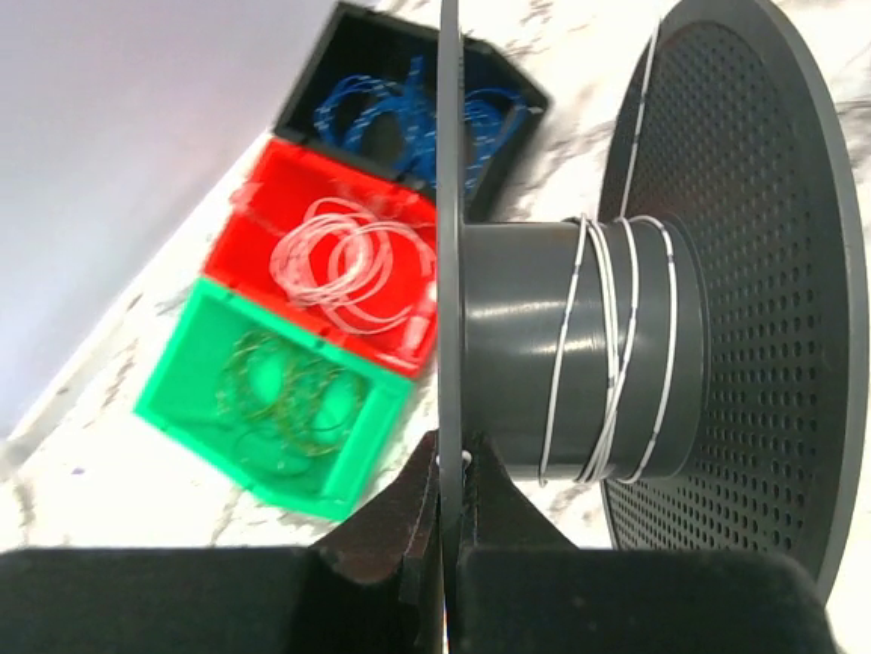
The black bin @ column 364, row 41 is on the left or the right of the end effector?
left
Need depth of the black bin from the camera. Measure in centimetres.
47.6 centimeters
